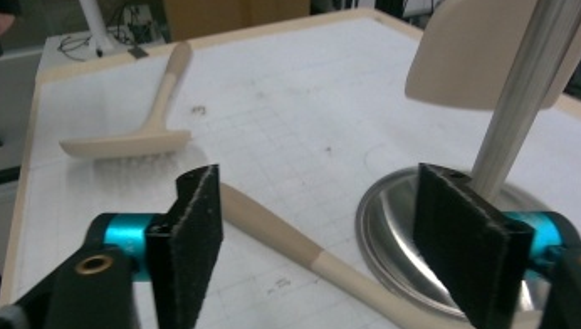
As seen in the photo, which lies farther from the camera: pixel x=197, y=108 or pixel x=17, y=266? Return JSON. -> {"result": "pixel x=197, y=108"}
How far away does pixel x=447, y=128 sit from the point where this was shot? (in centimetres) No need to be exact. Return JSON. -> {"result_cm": 36}
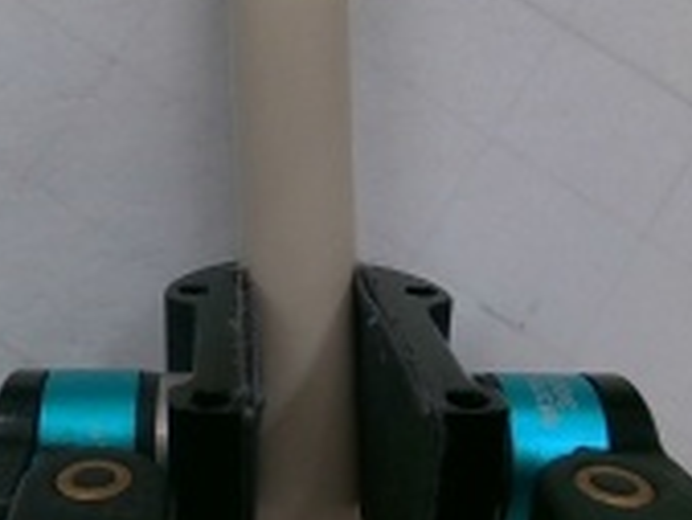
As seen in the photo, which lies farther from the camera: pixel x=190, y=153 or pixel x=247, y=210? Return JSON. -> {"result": "pixel x=190, y=153"}
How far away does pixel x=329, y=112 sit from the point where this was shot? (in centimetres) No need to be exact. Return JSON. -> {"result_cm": 10}
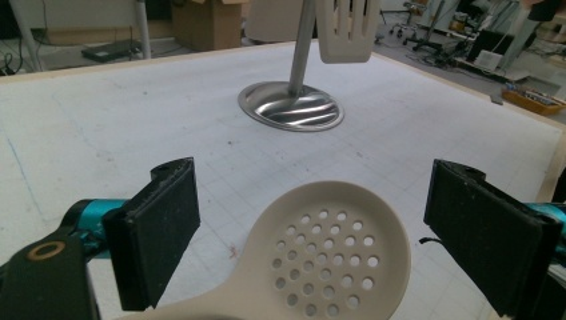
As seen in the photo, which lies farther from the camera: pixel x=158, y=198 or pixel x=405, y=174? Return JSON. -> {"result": "pixel x=405, y=174"}
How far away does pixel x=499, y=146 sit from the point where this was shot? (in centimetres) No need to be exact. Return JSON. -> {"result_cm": 40}
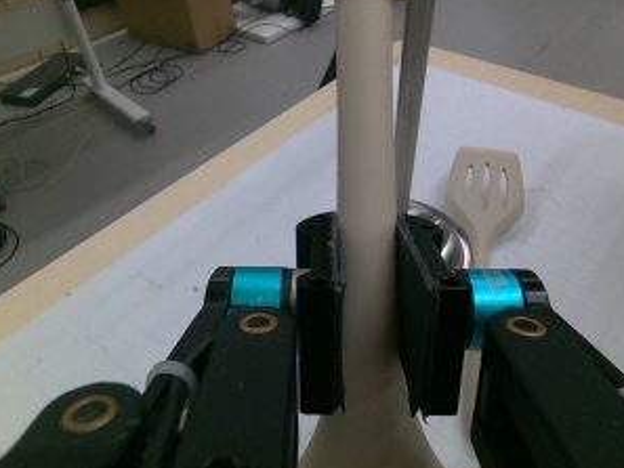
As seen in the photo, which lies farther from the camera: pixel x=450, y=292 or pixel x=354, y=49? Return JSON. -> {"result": "pixel x=354, y=49"}
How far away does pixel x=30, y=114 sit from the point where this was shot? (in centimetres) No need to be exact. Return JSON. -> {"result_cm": 195}
